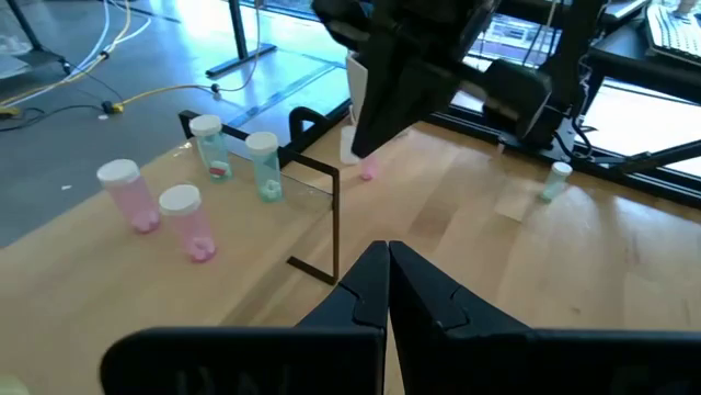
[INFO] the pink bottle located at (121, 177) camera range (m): 0.268
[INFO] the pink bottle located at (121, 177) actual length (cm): 6.5
